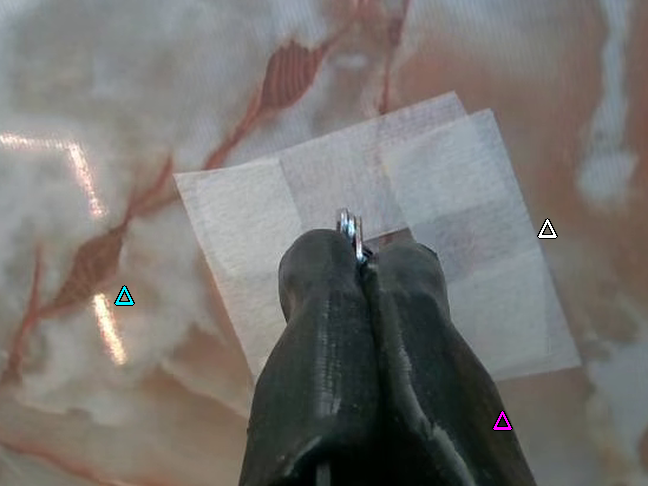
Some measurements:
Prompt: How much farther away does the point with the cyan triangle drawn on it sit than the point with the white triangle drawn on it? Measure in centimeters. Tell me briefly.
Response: Estimated 2.2 cm.

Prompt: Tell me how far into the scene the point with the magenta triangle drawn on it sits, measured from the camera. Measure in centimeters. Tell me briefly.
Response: 6.2 cm or so.

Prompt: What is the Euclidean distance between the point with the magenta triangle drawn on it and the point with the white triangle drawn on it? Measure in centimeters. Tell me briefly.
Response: 9.8 cm

